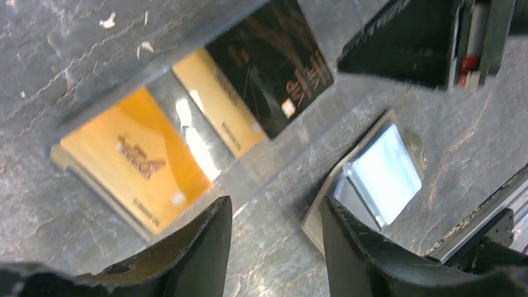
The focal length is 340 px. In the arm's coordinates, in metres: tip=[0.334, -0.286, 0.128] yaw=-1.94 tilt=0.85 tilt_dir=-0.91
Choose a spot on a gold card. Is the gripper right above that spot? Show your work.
Gold card: pixel (129, 147)
Going straight down, the gripper lands at: (199, 164)
Error right in the image ~ -0.047 m
Error up in the image ~ 0.017 m
Image right, in the arm's axes = (cos(yaw), sin(yaw)) = (cos(-1.94), sin(-1.94)) = (-0.361, -0.933)
Image up, in the arm's axes = (-sin(yaw), cos(yaw)) = (0.933, -0.361)
Move = error right * image right + error up * image up = -0.047 * (-0.361, -0.933) + 0.017 * (0.933, -0.361) = (0.033, 0.038) m
New position = tip + move = (0.334, -0.286) + (0.033, 0.038) = (0.367, -0.248) m
Length of the move = sqrt(0.033**2 + 0.038**2) = 0.050 m
Lined up (within 0.02 m)? 0.050 >= 0.02, so no
